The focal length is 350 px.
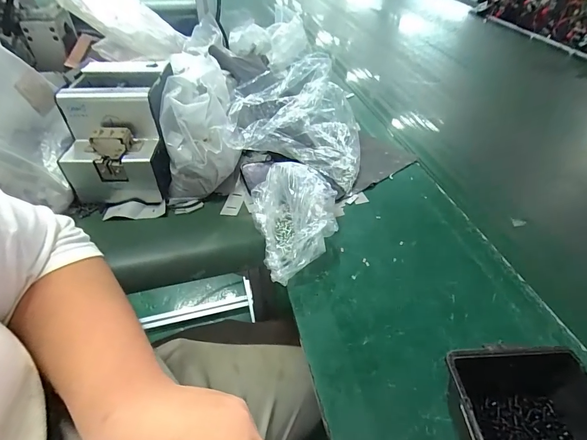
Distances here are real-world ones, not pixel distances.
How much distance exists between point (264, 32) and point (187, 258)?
57.4cm

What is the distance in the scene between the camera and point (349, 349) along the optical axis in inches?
14.40

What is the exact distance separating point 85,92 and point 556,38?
4.790 ft

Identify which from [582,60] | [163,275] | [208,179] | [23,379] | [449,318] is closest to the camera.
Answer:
[23,379]

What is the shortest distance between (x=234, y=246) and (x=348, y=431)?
0.260 metres

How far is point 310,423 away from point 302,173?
38.8 cm

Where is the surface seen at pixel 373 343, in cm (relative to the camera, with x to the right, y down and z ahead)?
(8.6, 13.2, 37.1)

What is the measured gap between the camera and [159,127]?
0.488 metres

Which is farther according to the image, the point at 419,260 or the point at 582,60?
the point at 582,60

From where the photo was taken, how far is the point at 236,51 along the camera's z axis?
824mm

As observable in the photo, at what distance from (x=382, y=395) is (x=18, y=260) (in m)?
0.338

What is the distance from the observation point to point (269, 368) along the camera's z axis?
0.510m

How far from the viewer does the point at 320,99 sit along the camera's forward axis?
0.580 m

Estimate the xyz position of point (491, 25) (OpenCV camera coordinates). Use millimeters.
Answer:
(739, -724, 1293)

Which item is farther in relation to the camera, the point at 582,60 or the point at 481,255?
the point at 582,60

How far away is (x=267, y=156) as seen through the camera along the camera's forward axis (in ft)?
2.035

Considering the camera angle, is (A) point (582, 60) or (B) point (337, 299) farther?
(A) point (582, 60)

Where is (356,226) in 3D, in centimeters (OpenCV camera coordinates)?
(9.1, 1.0, 50.2)

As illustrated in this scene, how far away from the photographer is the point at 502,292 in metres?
0.418

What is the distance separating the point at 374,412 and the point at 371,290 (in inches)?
5.49

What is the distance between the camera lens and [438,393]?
1.096 ft

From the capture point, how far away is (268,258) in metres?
0.441

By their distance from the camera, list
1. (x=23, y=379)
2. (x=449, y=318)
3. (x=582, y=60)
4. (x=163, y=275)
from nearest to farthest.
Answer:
(x=23, y=379) → (x=449, y=318) → (x=163, y=275) → (x=582, y=60)
